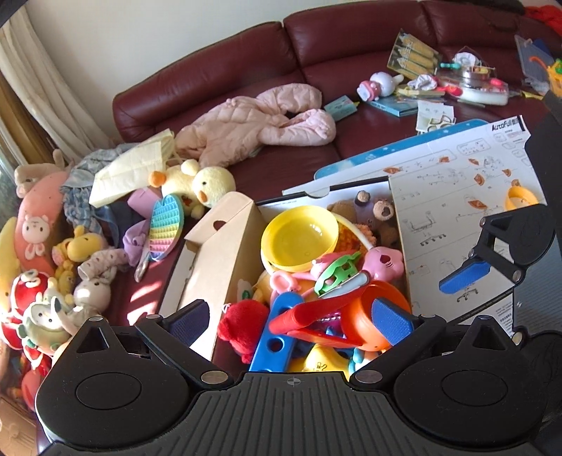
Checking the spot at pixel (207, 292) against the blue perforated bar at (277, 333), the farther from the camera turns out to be the spot at pixel (207, 292).
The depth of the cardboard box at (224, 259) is 404 mm.
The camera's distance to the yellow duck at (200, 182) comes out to 607 mm.
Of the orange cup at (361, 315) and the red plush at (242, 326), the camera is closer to the orange cup.
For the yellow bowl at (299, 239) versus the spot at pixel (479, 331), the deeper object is the yellow bowl at (299, 239).
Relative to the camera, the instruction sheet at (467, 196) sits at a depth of 446 mm.
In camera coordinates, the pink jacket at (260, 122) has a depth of 846 mm.
